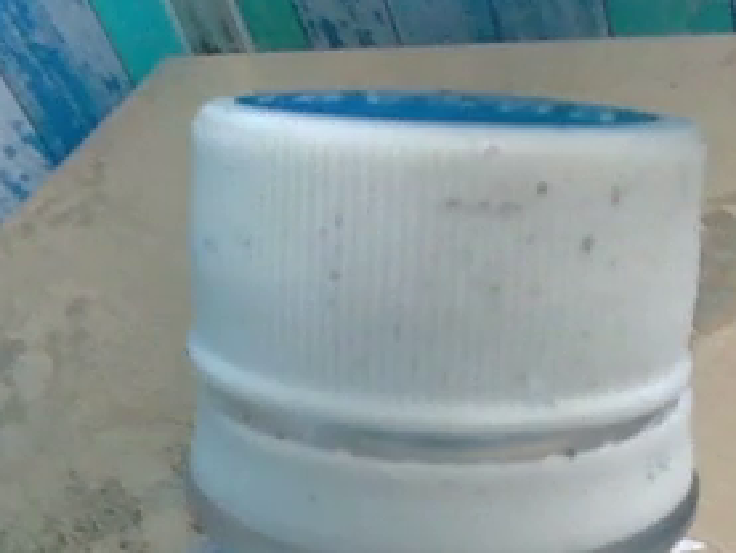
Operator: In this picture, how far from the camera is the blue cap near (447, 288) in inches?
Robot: around 1.9 inches
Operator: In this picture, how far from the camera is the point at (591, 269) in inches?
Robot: around 2.0 inches
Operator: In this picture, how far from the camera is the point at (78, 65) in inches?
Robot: around 29.5 inches
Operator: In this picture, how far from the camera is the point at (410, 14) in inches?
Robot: around 30.0 inches
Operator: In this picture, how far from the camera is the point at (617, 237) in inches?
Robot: around 2.0 inches
